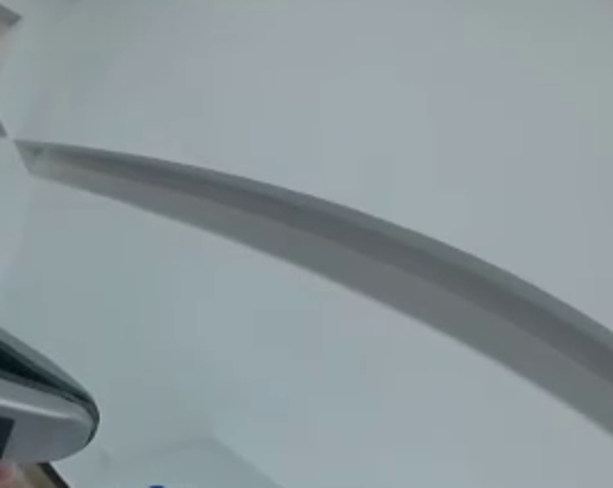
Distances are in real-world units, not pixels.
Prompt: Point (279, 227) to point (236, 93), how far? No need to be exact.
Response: About 38 cm, straight-line.

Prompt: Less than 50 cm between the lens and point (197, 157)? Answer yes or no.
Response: No.

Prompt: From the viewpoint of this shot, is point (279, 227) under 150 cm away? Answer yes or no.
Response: Yes.

